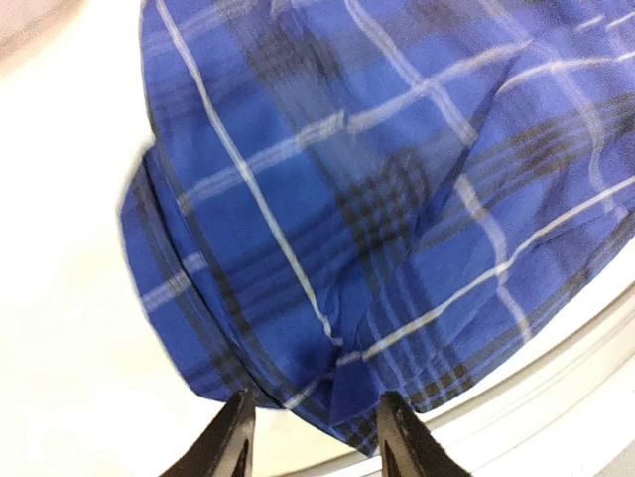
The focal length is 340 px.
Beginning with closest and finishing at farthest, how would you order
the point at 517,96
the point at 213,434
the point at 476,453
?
the point at 213,434, the point at 476,453, the point at 517,96

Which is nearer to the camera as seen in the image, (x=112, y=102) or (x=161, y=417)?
(x=161, y=417)

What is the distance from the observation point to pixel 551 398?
17.1 cm

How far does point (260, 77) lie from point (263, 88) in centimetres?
1.0

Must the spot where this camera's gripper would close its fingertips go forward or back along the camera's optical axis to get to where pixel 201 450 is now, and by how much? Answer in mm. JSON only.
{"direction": "back", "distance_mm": 32}

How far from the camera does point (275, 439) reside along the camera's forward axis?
0.171 metres

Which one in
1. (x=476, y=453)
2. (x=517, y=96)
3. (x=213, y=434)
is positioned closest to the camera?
(x=213, y=434)

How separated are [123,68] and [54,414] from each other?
0.264 meters

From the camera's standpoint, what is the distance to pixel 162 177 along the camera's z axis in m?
0.181

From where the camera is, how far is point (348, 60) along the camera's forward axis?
0.196 metres

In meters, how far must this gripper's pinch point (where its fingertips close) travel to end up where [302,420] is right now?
0.098

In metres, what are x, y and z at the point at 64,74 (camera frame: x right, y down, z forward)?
(-0.211, -0.134, 0.210)

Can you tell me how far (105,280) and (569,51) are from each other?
395mm

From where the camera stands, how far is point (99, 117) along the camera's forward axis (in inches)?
7.97

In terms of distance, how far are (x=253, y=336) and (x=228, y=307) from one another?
2.0 cm

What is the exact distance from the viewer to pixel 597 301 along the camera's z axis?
181 millimetres

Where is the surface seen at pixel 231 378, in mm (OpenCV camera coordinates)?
(-44, 78, 166)

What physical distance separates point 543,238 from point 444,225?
0.240ft

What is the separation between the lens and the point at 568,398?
0.170 meters

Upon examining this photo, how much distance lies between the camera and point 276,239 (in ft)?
0.569

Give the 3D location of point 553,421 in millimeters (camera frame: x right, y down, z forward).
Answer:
(165, 131, 168)

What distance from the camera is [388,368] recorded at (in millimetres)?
159

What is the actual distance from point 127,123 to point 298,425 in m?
0.223

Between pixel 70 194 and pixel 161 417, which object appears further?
pixel 70 194

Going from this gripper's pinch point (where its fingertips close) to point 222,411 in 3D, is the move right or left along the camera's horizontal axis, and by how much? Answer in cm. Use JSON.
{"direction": "left", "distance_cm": 2.4}

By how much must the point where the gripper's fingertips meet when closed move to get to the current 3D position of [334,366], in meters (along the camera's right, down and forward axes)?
(0.010, 0.017, 0.073)
